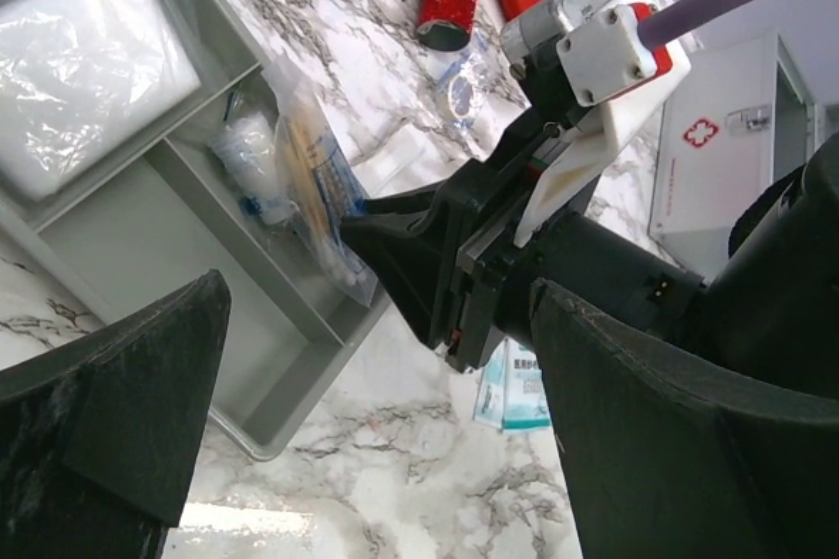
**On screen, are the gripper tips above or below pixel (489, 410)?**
The gripper tips appear above pixel (489, 410) in the 2D image.

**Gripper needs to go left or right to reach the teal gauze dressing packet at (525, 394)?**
Going by the photo, right.

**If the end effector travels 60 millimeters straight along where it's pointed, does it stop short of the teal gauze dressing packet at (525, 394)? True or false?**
true

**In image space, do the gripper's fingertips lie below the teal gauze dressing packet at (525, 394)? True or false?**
False.

